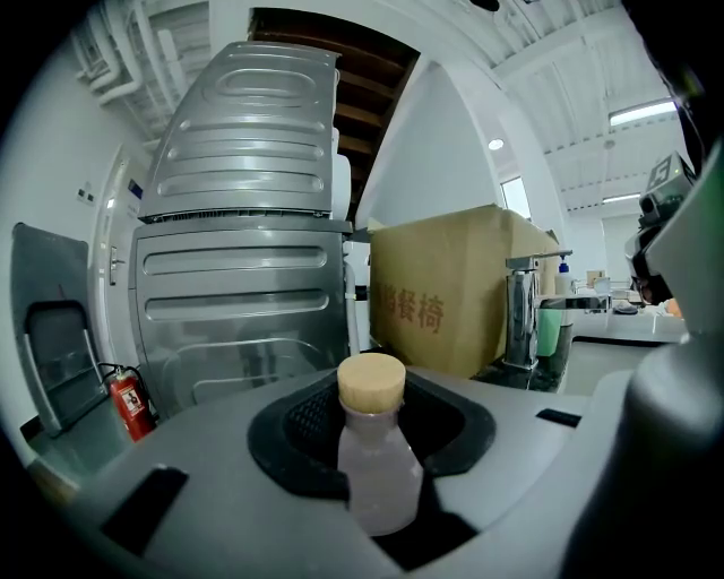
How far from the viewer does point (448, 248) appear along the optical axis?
0.35 m

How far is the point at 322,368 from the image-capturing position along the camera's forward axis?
378 millimetres

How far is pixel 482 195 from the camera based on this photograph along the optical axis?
74.4 cm

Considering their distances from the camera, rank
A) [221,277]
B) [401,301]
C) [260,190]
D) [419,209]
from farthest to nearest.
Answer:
[419,209] > [401,301] > [260,190] > [221,277]

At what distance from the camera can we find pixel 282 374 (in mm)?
336

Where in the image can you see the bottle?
(378,475)

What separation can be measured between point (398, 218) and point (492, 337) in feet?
4.42

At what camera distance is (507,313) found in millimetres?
244

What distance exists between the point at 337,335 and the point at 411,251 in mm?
292

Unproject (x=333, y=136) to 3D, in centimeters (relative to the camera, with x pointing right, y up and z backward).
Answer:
(-8.7, 43.5, -39.3)

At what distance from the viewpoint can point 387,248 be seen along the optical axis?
55.0 cm

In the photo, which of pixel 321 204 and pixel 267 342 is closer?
pixel 267 342

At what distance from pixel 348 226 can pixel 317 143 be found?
251 mm

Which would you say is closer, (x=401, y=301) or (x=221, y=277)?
(x=221, y=277)

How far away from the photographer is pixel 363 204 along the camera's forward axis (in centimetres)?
202.5

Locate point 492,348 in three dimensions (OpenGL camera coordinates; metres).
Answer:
(0.261, -0.126, -0.288)

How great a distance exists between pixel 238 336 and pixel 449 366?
0.47 m

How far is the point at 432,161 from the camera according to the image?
1.00 meters
